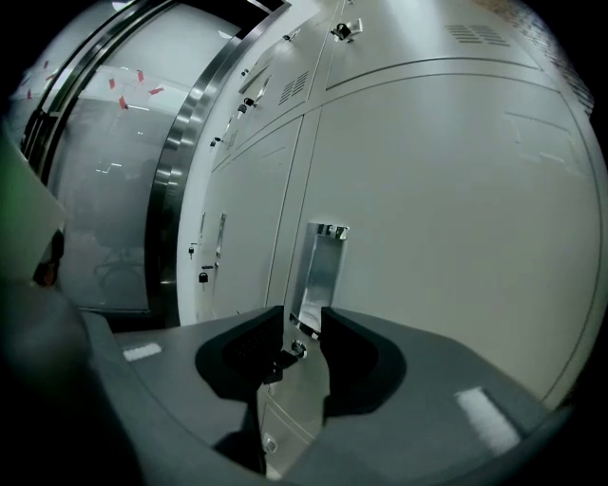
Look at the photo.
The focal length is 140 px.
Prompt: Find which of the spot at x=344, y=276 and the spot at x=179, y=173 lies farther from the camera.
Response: the spot at x=179, y=173

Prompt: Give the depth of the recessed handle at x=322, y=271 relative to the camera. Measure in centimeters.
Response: 12.3 cm

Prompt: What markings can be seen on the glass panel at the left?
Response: There are several small red marks or pieces scattered near its upper part.

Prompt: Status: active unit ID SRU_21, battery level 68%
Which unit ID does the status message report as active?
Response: SRU_21

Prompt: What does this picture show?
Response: It shows a gripper's view of pale metal cabinet doors beside a metal-framed glass panel.

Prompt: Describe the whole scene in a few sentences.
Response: A dark gripper is pointed at a bank of pale grey metal cabinets with handles, locks and vent slots. To the left is a glass panel with a shiny metal frame and small red marks on it. The wide-angle lens curves the view and leaves the corners dark.

